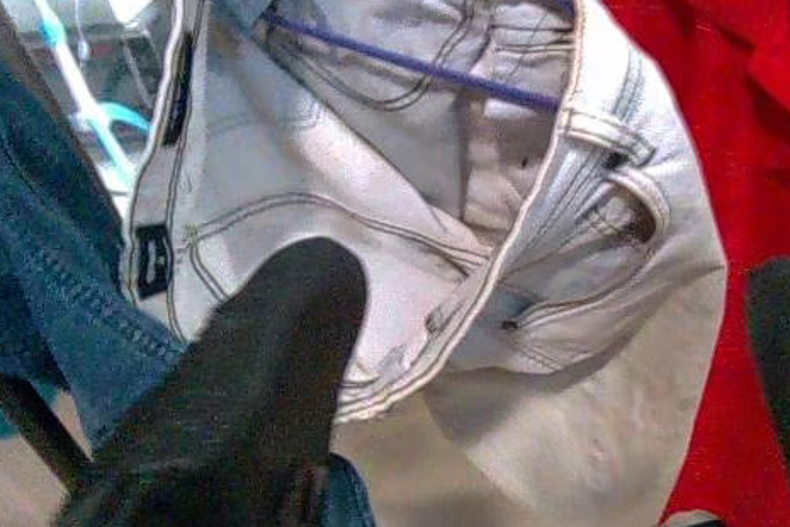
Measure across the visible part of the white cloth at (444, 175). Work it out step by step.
Actual size ~ 31.3 cm
Edge pixels: (173, 29), (717, 323)
Apparent size = sqrt((717 - 173)**2 + (323 - 29)**2) = 618 px
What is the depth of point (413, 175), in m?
0.45
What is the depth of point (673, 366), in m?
0.41
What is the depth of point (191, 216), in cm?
38.0
